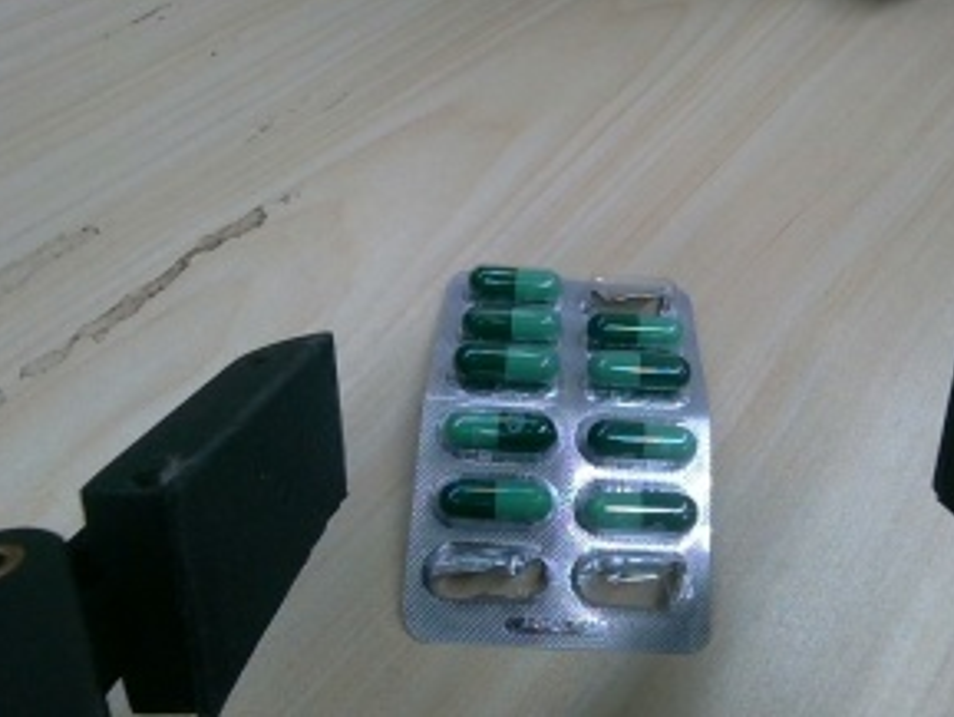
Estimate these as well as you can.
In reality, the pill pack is 58 millimetres wide.
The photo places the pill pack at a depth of 141 millimetres.
